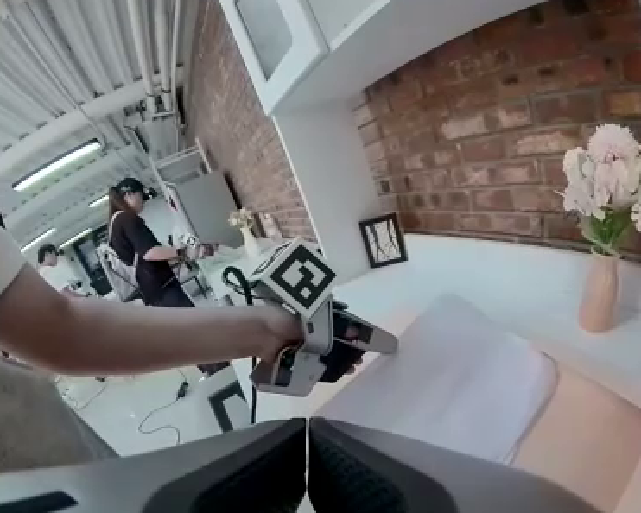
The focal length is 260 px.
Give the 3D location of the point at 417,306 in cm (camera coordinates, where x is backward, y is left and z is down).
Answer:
(-54.1, -21.0, 10.5)

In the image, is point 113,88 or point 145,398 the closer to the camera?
point 145,398

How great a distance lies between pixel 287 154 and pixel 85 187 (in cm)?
484.6

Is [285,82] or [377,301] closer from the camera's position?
[285,82]

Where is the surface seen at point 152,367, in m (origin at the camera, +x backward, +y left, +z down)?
(-0.230, 0.178, 0.113)

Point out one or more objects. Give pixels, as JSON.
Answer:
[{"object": "sheet", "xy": [448, 379]}]

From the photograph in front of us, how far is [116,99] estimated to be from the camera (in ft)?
7.37

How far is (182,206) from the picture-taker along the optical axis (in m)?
2.31

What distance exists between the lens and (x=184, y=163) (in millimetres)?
2936

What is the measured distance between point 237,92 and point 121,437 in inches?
99.22

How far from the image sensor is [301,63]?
0.42m

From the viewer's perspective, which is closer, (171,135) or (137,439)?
(137,439)

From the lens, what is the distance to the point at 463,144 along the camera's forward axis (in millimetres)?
559

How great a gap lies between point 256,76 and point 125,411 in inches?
97.92

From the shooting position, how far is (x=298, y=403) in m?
0.39

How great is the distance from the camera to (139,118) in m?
2.94

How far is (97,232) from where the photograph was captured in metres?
3.63

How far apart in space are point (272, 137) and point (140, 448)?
2105 millimetres
